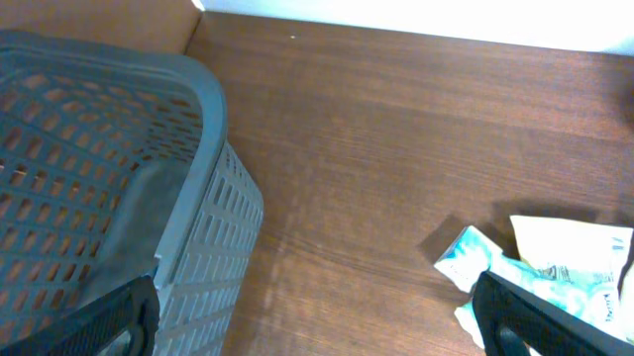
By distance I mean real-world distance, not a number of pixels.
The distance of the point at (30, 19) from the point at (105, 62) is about 23.7 cm.
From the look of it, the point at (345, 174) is 51.1 cm from the camera.
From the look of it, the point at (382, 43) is 57.2 cm from the camera.
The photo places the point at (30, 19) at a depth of 38.4 cm.
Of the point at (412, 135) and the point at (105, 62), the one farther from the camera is the point at (412, 135).
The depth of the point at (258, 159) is 54.2 cm.
